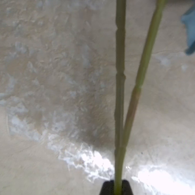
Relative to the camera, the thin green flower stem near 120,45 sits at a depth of nine centimetres.
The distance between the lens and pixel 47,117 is eleven centimetres.
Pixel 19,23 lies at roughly ten centimetres from the camera.
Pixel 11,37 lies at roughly ten centimetres from the camera.
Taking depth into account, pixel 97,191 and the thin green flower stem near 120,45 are nine centimetres apart.
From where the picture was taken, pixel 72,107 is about eleven centimetres away.
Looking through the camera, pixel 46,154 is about twelve centimetres away.
